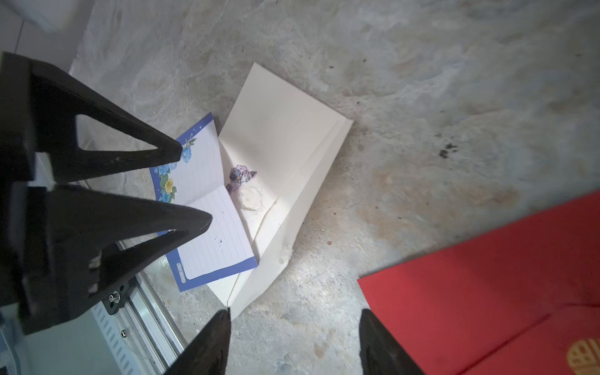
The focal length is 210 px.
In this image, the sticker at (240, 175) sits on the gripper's left.
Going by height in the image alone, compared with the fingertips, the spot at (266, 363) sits lower.
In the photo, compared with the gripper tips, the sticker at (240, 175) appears higher.
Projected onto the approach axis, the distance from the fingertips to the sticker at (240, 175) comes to 15.4 cm.
